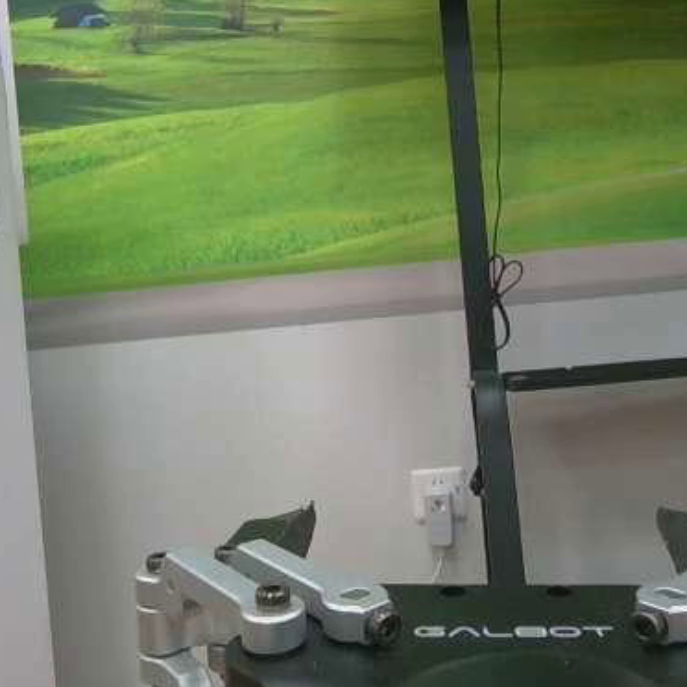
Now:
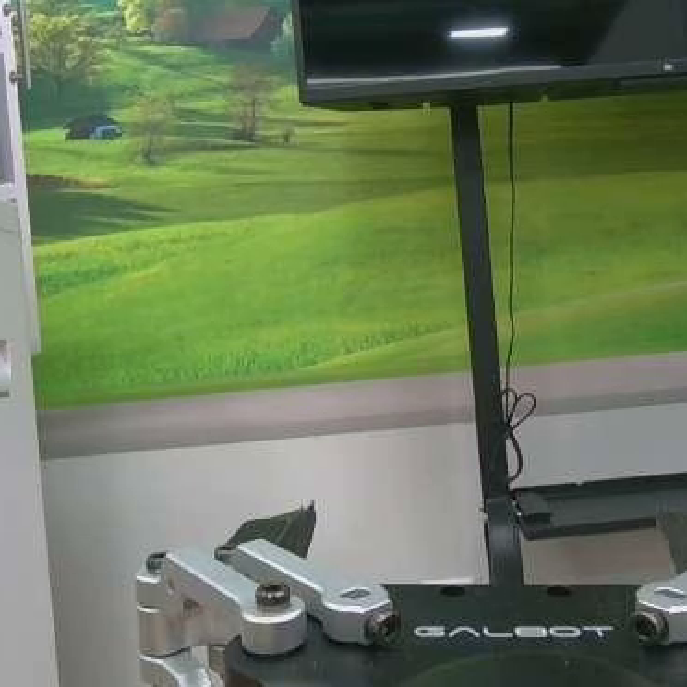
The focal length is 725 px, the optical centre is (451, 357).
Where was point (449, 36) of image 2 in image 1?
out of view
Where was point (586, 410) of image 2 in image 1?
[575, 298]
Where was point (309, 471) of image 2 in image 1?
[297, 360]
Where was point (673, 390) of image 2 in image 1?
[662, 278]
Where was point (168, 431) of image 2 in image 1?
[157, 320]
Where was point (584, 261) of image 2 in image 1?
[573, 149]
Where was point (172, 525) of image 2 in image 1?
[160, 415]
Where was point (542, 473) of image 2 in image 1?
[531, 362]
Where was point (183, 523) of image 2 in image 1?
[171, 413]
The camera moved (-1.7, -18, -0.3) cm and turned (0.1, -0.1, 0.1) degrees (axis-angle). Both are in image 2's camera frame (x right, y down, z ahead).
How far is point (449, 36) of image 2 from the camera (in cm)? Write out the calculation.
Same point in image 1: out of view, so can't triangulate
Depth by eye ≈ 92.1 cm
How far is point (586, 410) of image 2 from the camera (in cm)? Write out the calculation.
Same point in image 1: (575, 298)
Lens distortion: small
With the camera's turn undone = (575, 298) rotated by (-0.1, 0.1, -0.1) degrees = (576, 299)
Shift in y = 299 - 410 = -111 px
Pixels from centre = 299 - 357 = -58 px
Depth = (focal length * move down - pixels from centre * move ahead) / shift = (725 * (-18) - (-58) * (-0.3)) / (-111) = (-13050 - 17.4) / (-111) = -13067.4 / (-111) = 117.7 cm
